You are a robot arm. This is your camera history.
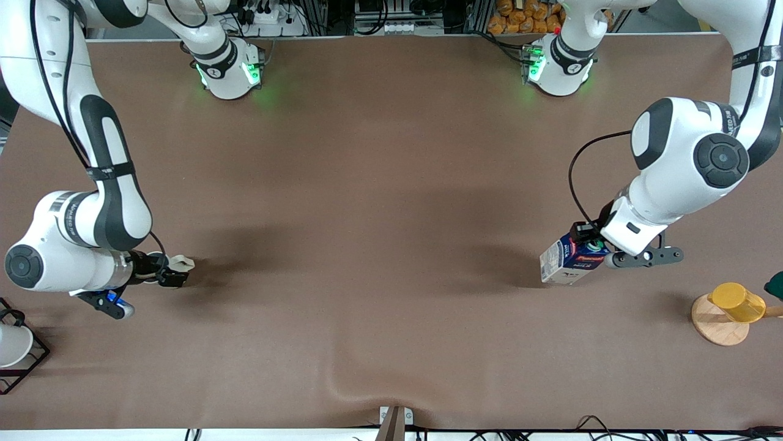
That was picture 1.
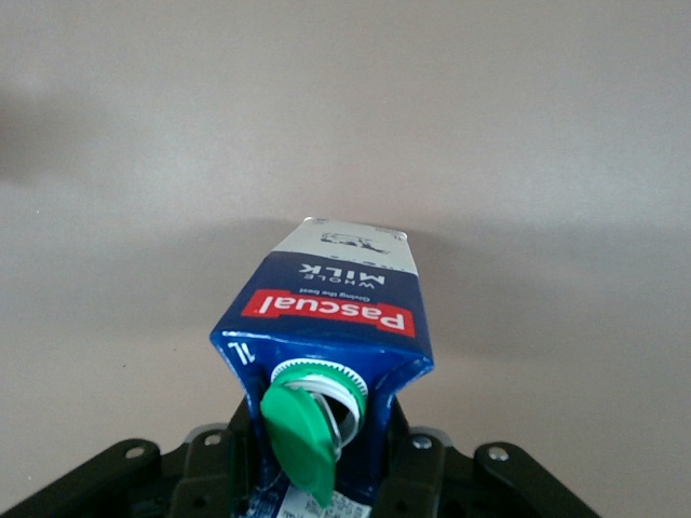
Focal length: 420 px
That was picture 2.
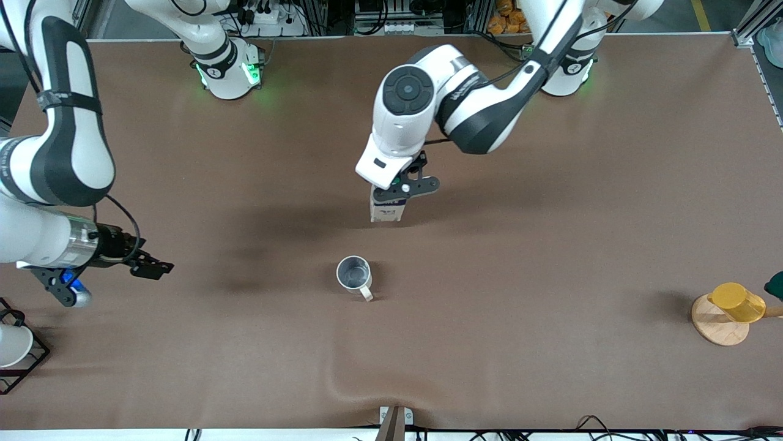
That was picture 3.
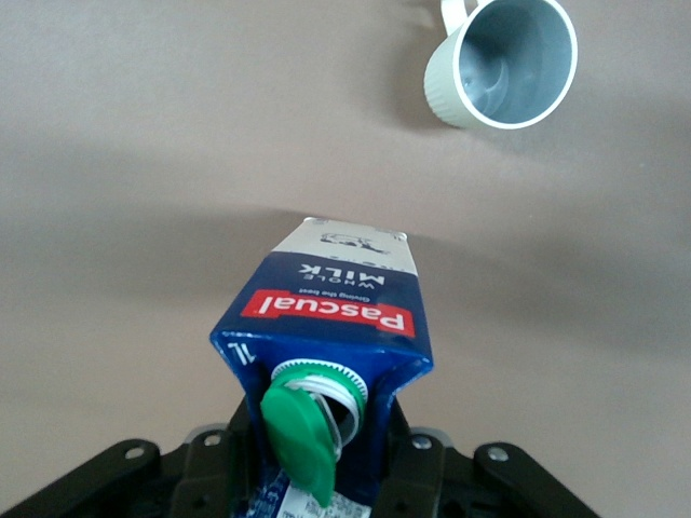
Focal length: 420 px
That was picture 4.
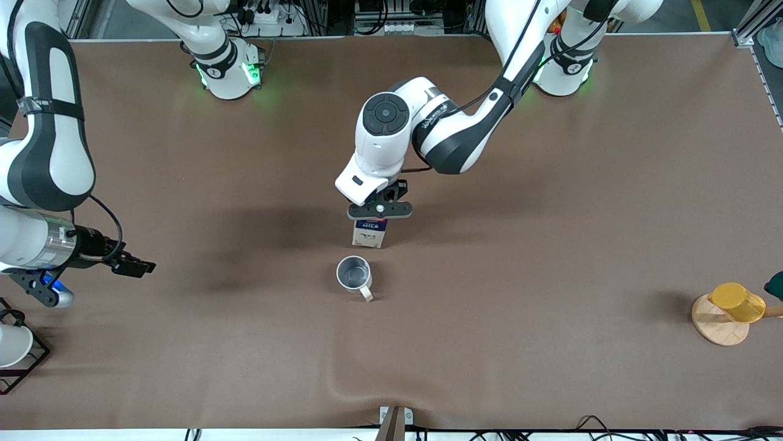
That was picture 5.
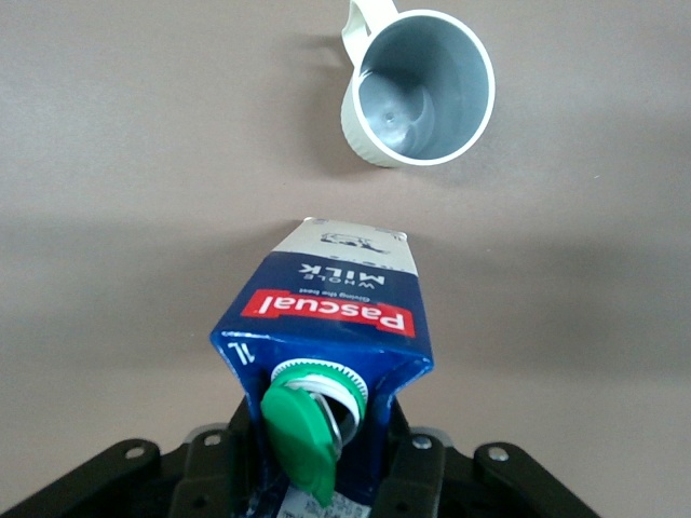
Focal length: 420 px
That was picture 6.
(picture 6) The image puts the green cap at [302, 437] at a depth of 11.0 cm.
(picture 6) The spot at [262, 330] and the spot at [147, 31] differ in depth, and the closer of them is the spot at [262, 330].
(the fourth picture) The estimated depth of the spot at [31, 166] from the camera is 35.5 cm.
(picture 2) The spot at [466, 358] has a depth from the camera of 40.2 cm.
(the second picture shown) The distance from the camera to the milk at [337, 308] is 13.2 cm.
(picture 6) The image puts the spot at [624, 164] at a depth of 35.3 cm.
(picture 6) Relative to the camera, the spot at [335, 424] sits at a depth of 11.2 cm.
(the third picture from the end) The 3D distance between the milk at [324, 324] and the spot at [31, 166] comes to 36.7 cm.
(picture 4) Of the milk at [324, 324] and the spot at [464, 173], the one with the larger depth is the spot at [464, 173].
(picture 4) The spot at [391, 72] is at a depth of 35.3 cm.
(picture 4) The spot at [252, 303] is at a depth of 13.0 cm.
